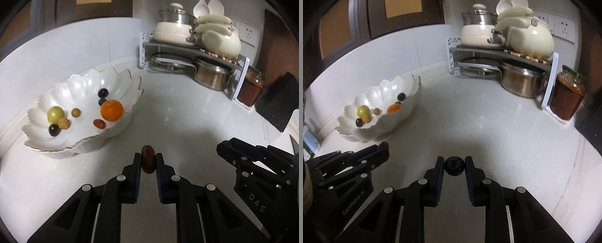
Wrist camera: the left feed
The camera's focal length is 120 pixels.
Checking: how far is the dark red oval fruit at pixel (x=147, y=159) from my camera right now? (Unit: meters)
0.11
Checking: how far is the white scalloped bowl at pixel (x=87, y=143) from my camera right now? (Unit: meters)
0.13
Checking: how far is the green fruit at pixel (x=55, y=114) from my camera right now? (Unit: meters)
0.19
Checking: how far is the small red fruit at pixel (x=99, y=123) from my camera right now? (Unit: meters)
0.20
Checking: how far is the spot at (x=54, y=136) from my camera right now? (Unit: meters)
0.19
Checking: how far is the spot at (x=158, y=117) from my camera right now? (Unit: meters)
0.25
